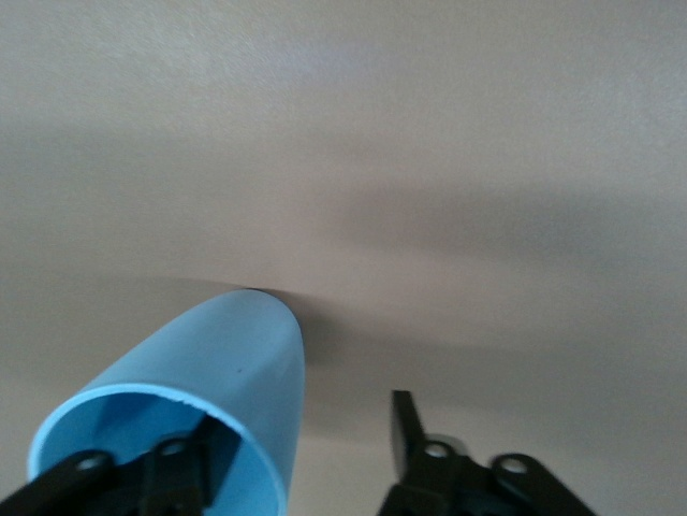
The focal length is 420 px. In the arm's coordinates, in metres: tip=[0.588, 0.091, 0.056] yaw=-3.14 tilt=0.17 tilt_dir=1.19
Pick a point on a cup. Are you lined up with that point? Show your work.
Cup: pixel (231, 360)
Where the gripper would land: (332, 340)
Gap right in the picture ≈ -0.027 m
Gap up in the picture ≈ 0.032 m (measured parallel to the ground, though from here the point appears below the landing spot)
Picture right, in the arm's axes = (cos(yaw), sin(yaw)) = (cos(-3.14), sin(-3.14)) = (-1.000, -0.002)
Picture up, in the arm's axes = (-sin(yaw), cos(yaw)) = (0.002, -1.000)
Move = gap right · picture right + gap up · picture up = -0.027 · (-1.000, -0.002) + 0.032 · (0.002, -1.000) = (0.027, -0.032) m
Goal = tip + move = (0.588, 0.091) + (0.027, -0.032) = (0.615, 0.059) m
Distance to move = √(0.027² + (-0.032)²) = 0.042 m
Lined up (within 0.02 m)? 0.042 ≥ 0.02, so no
